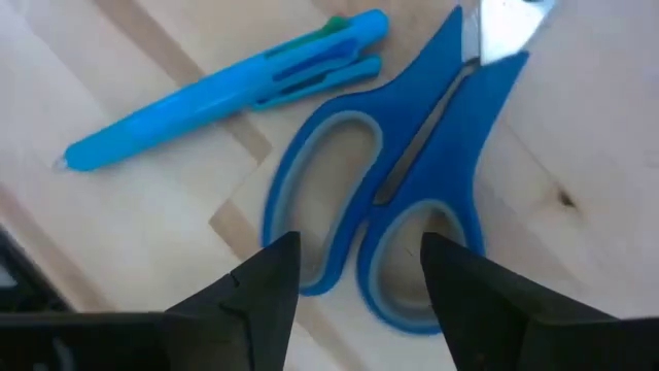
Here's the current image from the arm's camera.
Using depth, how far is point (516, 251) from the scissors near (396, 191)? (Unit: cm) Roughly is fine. about 4 centimetres
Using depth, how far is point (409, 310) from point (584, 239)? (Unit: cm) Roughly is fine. about 6 centimetres
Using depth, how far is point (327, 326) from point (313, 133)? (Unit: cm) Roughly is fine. about 7 centimetres
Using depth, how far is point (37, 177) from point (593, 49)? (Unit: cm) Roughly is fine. about 21 centimetres
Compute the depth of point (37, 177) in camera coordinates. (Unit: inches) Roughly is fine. about 6 inches
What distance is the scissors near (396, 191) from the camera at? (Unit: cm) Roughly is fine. about 10 centimetres
